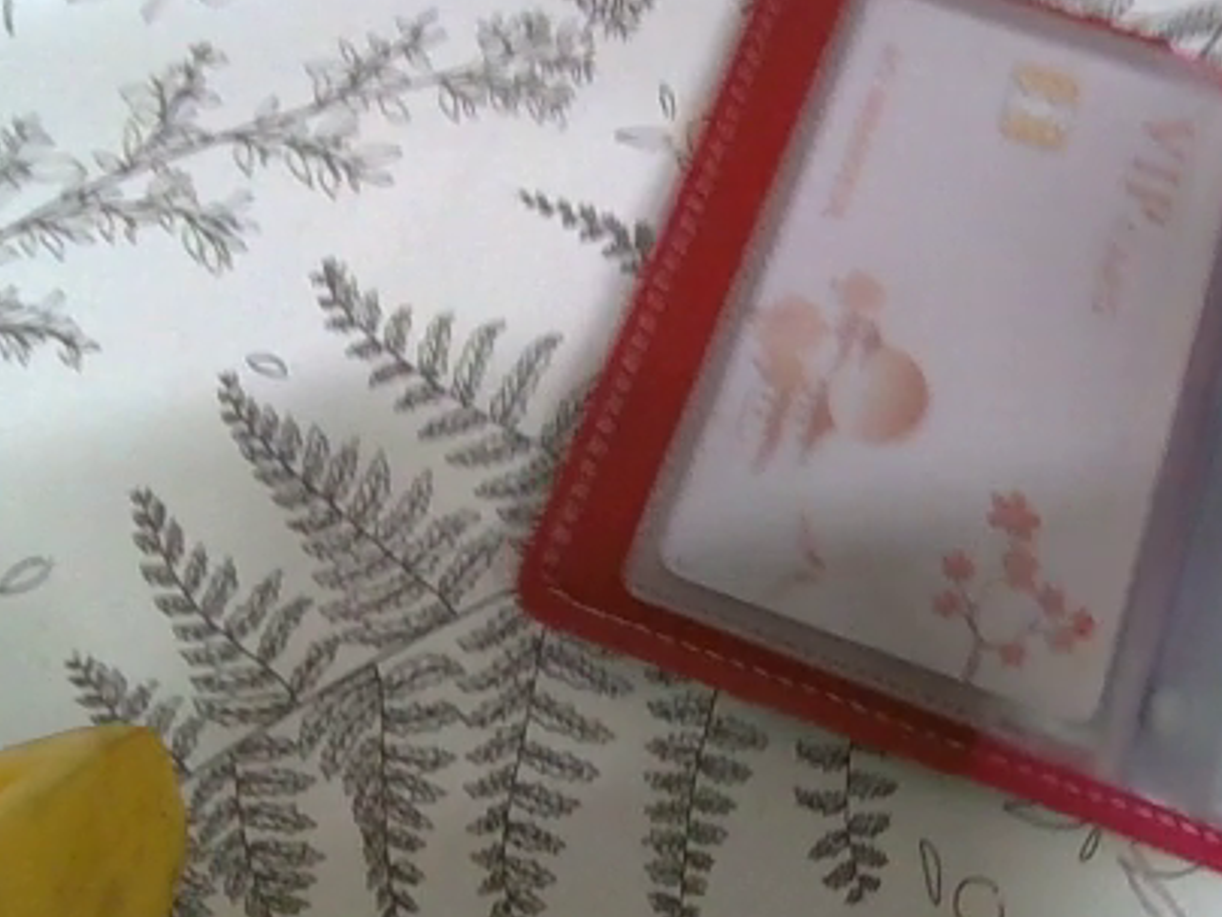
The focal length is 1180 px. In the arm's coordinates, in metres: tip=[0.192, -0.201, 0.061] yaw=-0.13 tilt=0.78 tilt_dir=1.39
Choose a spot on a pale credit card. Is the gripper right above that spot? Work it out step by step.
Pale credit card: at (927, 458)
Going straight down, the gripper lands at: (741, 763)
Offset right in the image ≈ 0.024 m
Offset up in the image ≈ 0.037 m
Image right, in the arm's axes = (cos(yaw), sin(yaw)) = (cos(-0.13), sin(-0.13)) = (0.992, -0.130)
Image up, in the arm's axes = (-sin(yaw), cos(yaw)) = (0.130, 0.992)
Move = offset right · image right + offset up · image up = 0.024 · (0.992, -0.130) + 0.037 · (0.130, 0.992) = (0.029, 0.034) m
New position = tip + move = (0.192, -0.201) + (0.029, 0.034) = (0.221, -0.167) m
Distance to move = √(0.029² + 0.034²) = 0.045 m
Lined up (within 0.02 m)? 0.045 ≥ 0.02, so no
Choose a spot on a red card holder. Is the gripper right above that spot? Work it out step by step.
Red card holder: at (579, 588)
Going straight down, the gripper lands at: (741, 763)
Offset right in the image ≈ -0.020 m
Offset up in the image ≈ 0.022 m
Image right, in the arm's axes = (cos(yaw), sin(yaw)) = (cos(-0.13), sin(-0.13)) = (0.992, -0.130)
Image up, in the arm's axes = (-sin(yaw), cos(yaw)) = (0.130, 0.992)
Move = offset right · image right + offset up · image up = -0.020 · (0.992, -0.130) + 0.022 · (0.130, 0.992) = (-0.017, 0.024) m
New position = tip + move = (0.192, -0.201) + (-0.017, 0.024) = (0.175, -0.177) m
Distance to move = √((-0.017)² + 0.024²) = 0.029 m
Lined up (within 0.02 m)? 0.029 ≥ 0.02, so no
